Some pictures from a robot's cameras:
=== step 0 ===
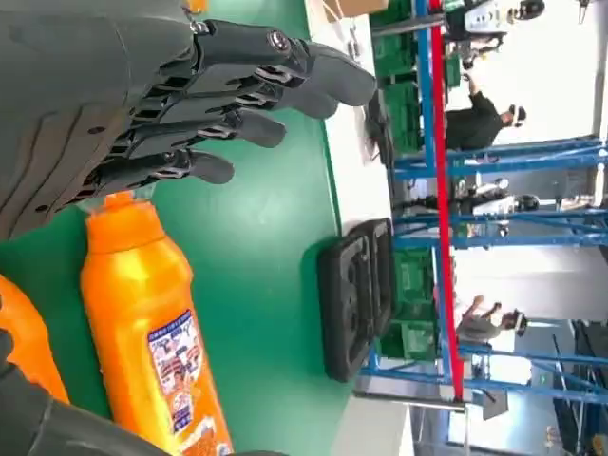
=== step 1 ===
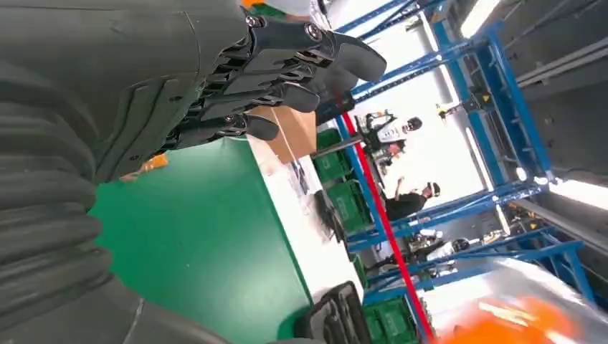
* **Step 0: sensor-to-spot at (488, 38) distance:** 132.6 in.
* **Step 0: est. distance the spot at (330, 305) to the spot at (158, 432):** 17.7 in.
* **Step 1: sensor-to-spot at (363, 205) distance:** 88.8 in.
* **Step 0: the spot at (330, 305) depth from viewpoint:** 27.3 in.
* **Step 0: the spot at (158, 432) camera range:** 10.5 in.
